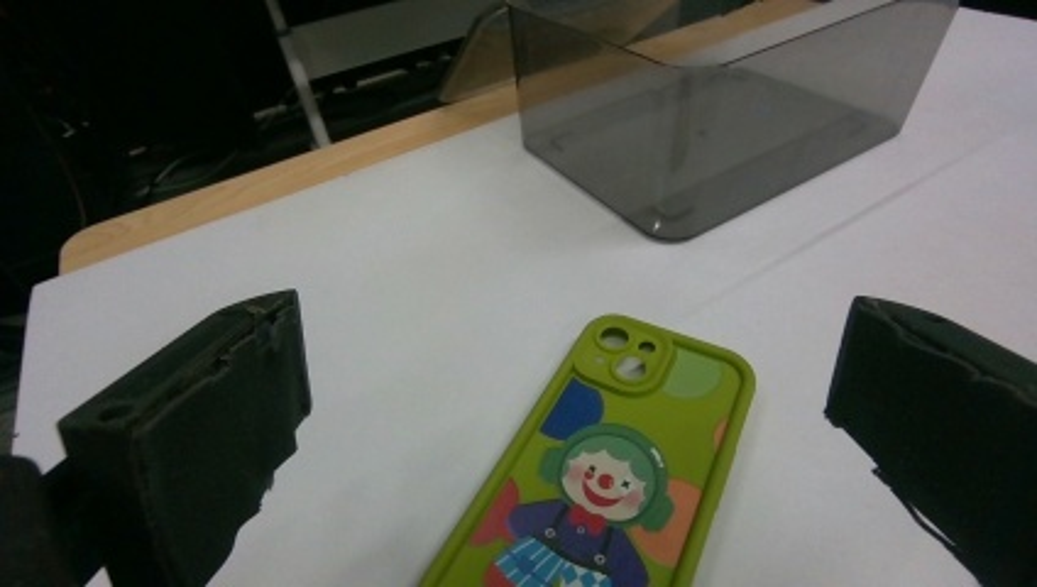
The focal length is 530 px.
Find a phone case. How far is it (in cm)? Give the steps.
Pixel: (593, 507)
Edge pixels: (511, 444), (712, 514)
Size in pixels = √((712 − 511)² + (514 − 444)²) = 213 px
Physical size ≈ 7.4 cm
Distance from the camera = focal length × physical size ÷ size in pixels = 530 × 7.4 ÷ 213 = 18.4 cm
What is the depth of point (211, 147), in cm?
155.9
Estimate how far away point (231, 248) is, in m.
0.332
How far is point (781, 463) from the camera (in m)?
0.201
